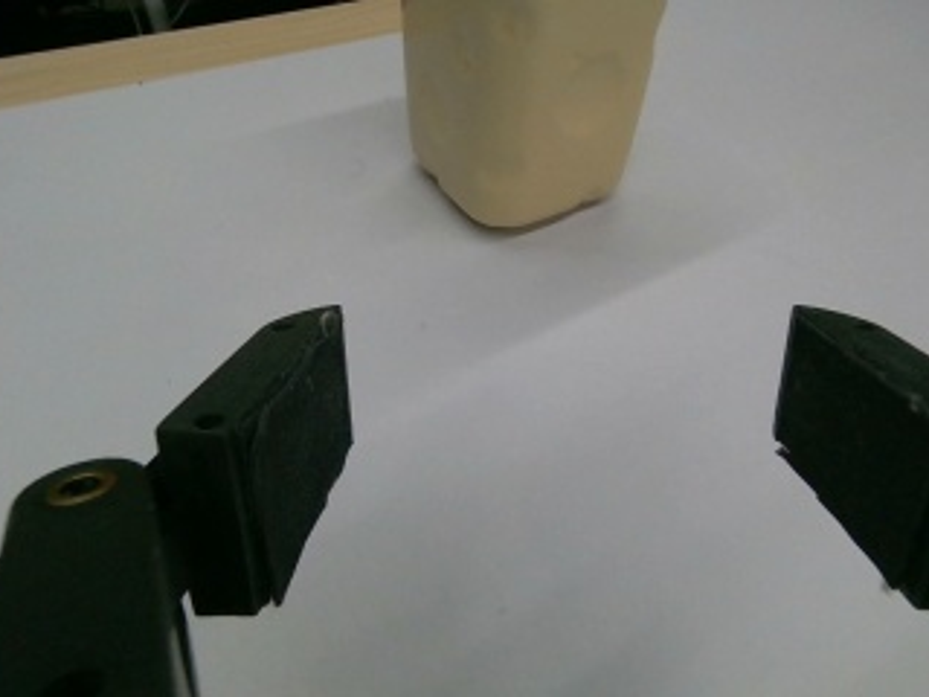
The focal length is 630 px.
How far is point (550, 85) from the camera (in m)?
0.225
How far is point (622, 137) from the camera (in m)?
0.268
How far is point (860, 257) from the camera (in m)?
0.294
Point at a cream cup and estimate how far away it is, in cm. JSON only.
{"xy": [535, 100], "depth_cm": 22.7}
